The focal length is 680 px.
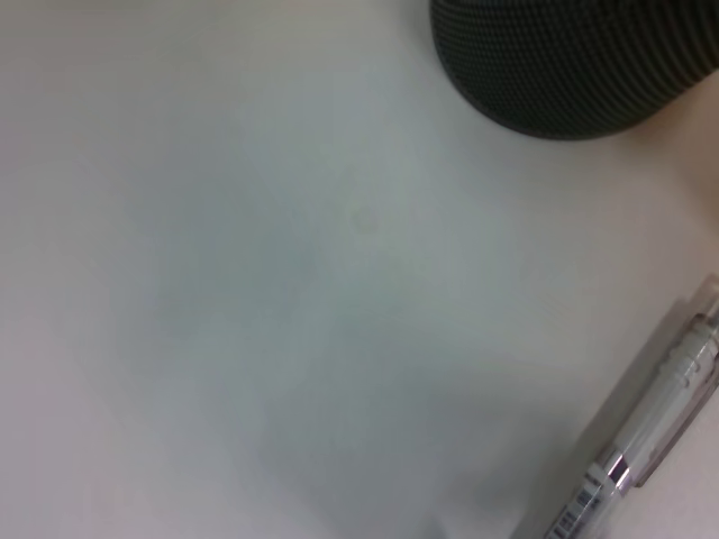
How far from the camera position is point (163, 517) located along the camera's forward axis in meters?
0.20

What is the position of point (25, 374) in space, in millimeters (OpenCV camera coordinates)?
(-100, 30, 201)

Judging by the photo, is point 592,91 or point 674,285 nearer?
point 592,91

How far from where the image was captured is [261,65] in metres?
0.20

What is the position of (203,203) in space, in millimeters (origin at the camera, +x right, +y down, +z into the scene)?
(-48, -20, 199)

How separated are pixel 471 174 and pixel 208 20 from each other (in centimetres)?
8.9

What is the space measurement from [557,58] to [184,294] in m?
0.12

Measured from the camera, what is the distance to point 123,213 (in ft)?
0.66

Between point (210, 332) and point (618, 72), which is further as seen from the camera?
point (210, 332)

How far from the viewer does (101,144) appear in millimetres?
202

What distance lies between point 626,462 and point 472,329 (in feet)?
0.18

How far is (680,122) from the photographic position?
0.633 ft

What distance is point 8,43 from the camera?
20.4 centimetres

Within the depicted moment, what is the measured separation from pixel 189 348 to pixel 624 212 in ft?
0.43

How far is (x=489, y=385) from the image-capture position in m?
0.19

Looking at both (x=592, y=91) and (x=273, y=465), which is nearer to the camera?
(x=592, y=91)

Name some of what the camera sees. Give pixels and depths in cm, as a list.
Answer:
- pen (657,431): 19.0 cm

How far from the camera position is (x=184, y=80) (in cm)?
20.1
